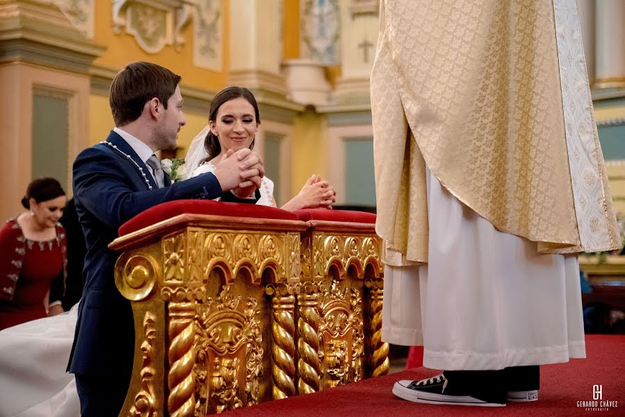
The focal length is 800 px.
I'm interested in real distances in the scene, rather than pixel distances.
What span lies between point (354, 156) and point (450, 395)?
824 cm

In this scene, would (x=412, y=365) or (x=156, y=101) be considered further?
(x=412, y=365)

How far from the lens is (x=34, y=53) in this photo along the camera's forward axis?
22.5 ft

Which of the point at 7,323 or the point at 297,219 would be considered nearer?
the point at 297,219

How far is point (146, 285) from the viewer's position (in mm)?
2293

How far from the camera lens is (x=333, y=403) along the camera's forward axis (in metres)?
2.47

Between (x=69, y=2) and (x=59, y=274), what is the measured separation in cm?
356

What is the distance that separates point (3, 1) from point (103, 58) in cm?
160

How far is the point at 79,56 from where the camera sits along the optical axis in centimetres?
730

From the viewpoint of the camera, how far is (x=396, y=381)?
272 centimetres

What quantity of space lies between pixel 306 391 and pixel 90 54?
549cm

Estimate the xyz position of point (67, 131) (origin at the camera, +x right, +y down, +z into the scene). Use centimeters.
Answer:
(-220, -69, 719)

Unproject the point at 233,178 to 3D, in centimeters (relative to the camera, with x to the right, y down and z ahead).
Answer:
(-24, -9, 244)

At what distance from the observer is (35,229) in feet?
16.8

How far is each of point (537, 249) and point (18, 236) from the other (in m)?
3.57

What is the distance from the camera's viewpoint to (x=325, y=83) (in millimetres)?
10812

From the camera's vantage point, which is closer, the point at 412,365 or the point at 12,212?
the point at 412,365

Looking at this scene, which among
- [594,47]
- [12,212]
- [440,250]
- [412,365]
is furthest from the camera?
[594,47]

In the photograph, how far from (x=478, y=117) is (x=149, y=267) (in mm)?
1078

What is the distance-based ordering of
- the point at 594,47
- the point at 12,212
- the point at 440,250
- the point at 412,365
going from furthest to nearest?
the point at 594,47 > the point at 12,212 > the point at 412,365 > the point at 440,250

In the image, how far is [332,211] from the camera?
2.94m

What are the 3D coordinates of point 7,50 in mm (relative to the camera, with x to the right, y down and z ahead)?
(-2591, -1343, 6805)

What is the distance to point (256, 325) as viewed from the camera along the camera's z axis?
2.53 m
